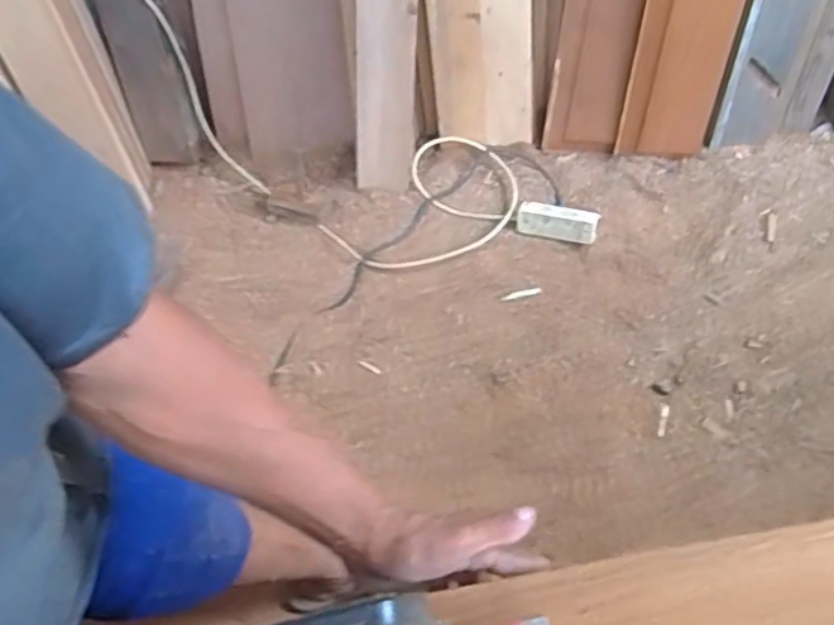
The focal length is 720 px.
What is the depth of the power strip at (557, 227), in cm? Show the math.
Opposite edges: (515, 216), (597, 231)
Real size ≈ 17.1 cm
Size in pixels = √((597 - 515)² + (231 - 216)²) = 83 px
Depth = focal length · real size / size in pixels = 720 · 17.1 / 83 = 148.3 cm
